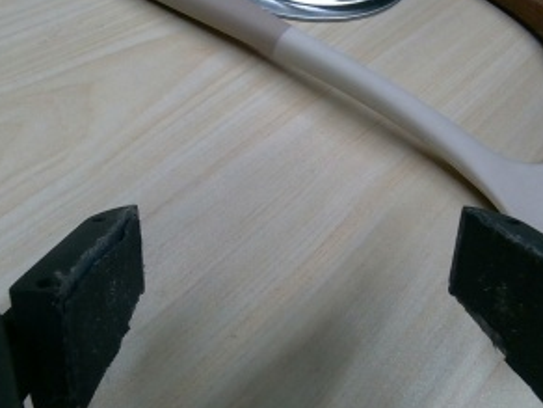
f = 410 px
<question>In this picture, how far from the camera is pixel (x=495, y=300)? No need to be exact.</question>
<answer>0.08 metres.</answer>
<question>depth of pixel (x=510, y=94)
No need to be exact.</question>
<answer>Estimated at 0.20 metres.</answer>
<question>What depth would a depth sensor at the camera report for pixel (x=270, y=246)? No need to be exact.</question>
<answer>0.14 metres, roughly.</answer>
